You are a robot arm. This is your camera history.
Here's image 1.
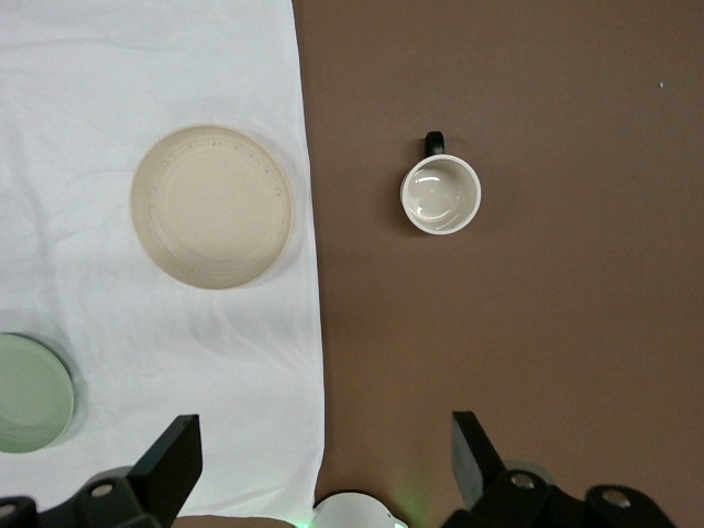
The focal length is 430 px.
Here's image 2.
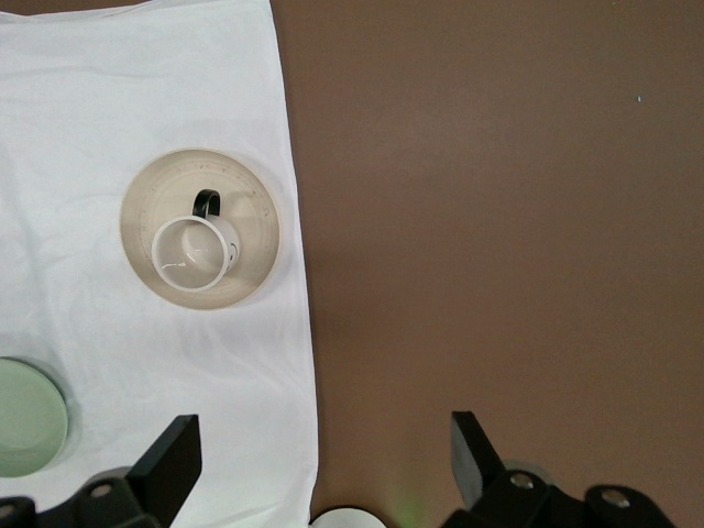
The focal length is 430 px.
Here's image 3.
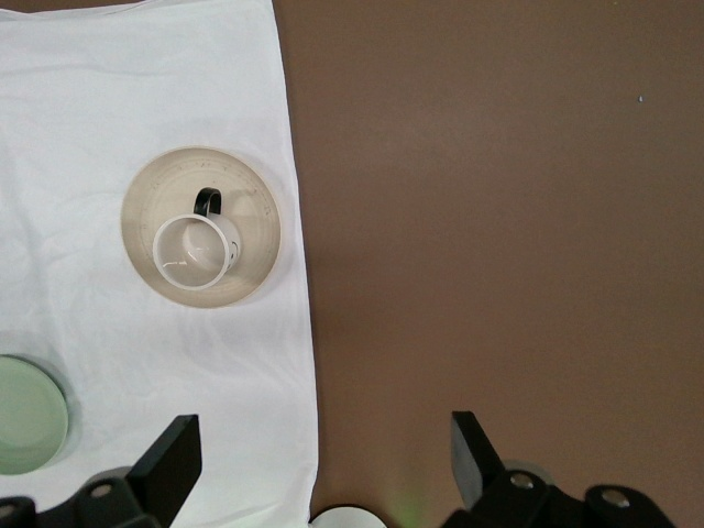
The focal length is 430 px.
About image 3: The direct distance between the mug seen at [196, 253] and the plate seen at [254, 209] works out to 10.3 centimetres.
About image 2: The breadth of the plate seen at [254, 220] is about 22.3 centimetres.
